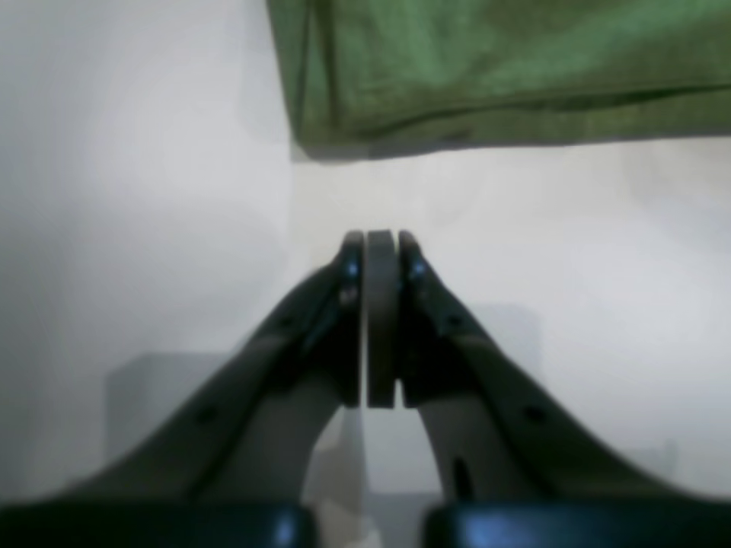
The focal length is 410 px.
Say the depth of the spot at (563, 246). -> approx. 5.9 inches
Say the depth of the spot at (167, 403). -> approx. 5.5 inches
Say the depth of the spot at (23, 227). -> approx. 5.3 inches
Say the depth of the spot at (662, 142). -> approx. 5.9 inches
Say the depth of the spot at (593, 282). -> approx. 5.9 inches
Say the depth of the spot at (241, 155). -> approx. 5.4 inches
